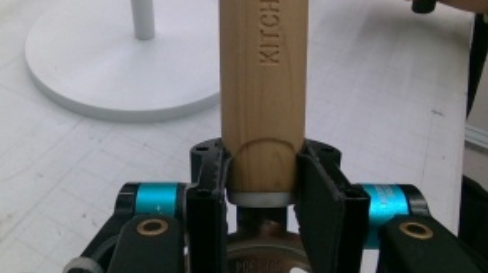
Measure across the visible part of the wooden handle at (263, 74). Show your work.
Physical size ≈ 2.3 cm
Opposite edges: (220, 74), (306, 74)
Size in pixels = 306 - 220 = 86 px
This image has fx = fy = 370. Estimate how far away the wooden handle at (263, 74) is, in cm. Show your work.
Depth = focal length × physical size / size in pixels = 370 × 2.3 / 86 = 9.9 cm
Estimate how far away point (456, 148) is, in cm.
29.1
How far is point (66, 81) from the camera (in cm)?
29.2
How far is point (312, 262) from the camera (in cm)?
8.9
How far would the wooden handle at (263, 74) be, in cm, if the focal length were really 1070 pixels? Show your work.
Depth = focal length × physical size / size in pixels = 1070 × 2.3 / 86 = 28.6 cm
